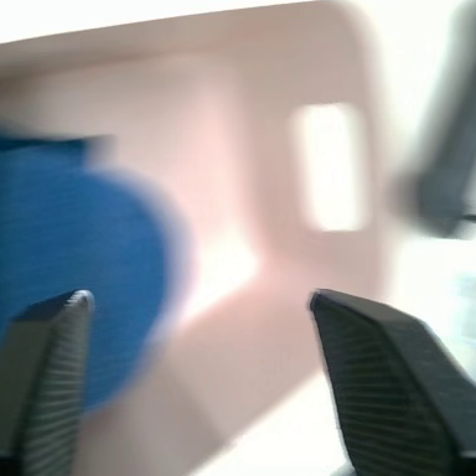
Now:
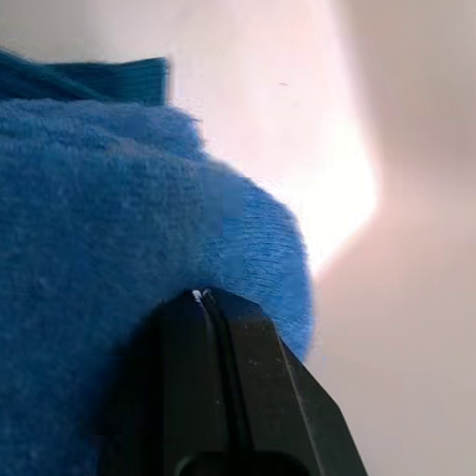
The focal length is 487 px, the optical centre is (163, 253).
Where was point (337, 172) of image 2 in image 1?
[230, 243]
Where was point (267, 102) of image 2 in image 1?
[185, 188]
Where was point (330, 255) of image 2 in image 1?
[217, 300]
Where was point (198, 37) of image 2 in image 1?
[144, 142]
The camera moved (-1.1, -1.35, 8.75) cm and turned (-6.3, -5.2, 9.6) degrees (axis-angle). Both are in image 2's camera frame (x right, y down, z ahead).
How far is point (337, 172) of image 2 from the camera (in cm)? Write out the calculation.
In image 1: (230, 243)
Lens distortion: small
Corrected for the turn = (230, 243) rotated by (6.3, 5.2, -9.6) degrees = (269, 174)
Disparity in x = 269 - 337 = -68 px
Pixels from centre = 269 - 163 = 106 px
Depth = (focal length * move right - pixels from centre * move ahead) / disparity = (487 * (-1.1) - 106 * 8.75) / (-68) = (-535.7 - 927.5) / (-68) = -1463.2 / (-68) = 21.5 cm
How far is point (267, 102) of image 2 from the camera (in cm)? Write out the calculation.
In image 1: (185, 188)
Lens distortion: small
Corrected for the turn = (185, 188) rotated by (6.3, 5.2, -9.6) degrees = (214, 125)
Disparity in x = 214 - 267 = -53 px
Pixels from centre = 214 - 163 = 51 px
Depth = (focal length * move right - pixels from centre * move ahead) / disparity = (487 * (-1.1) - 51 * 8.75) / (-53) = (-535.7 - 446.25) / (-53) = -981.95 / (-53) = 18.5 cm
